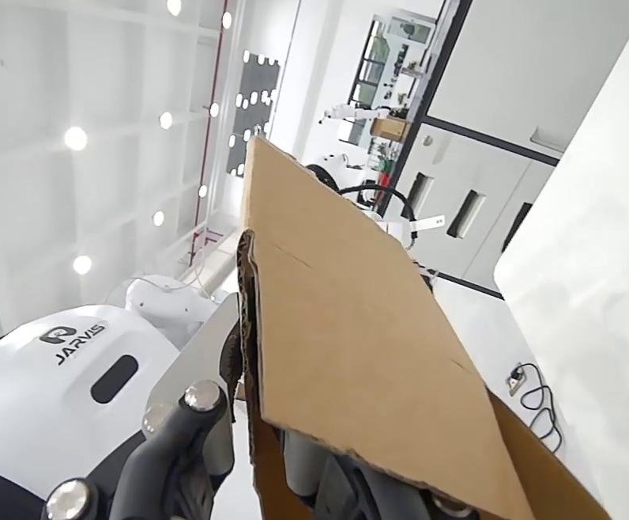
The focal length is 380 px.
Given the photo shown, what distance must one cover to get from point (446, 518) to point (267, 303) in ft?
0.19

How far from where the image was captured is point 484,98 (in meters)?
0.93

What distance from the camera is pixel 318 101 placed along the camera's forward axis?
22.085 ft

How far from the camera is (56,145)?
3950 mm

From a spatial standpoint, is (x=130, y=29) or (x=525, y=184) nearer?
(x=525, y=184)

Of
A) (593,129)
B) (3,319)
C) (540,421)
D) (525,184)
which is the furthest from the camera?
(3,319)

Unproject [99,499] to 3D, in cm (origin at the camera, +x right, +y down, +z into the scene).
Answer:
(-4.1, 4.5, 6.4)

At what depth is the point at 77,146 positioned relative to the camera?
416.1 centimetres

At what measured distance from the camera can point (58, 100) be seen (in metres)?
3.87

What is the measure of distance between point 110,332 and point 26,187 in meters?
4.36

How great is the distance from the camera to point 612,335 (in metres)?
0.39

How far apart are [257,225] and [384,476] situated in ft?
0.25

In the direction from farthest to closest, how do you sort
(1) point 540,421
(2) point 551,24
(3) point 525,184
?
(1) point 540,421, (3) point 525,184, (2) point 551,24

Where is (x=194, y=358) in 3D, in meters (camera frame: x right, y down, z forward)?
(-0.034, 0.028, 0.102)

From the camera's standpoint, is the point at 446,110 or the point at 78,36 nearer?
the point at 446,110

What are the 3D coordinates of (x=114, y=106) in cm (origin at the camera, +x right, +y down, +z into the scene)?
(-238.9, -182.2, 454.7)

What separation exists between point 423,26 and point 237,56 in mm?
2961

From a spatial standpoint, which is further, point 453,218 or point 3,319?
point 3,319

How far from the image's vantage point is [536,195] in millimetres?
989

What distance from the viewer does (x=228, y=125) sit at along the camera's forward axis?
22.229 ft

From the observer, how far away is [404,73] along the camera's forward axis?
634.2 cm

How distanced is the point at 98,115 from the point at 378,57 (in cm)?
432.8

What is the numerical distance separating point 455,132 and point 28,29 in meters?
4.26
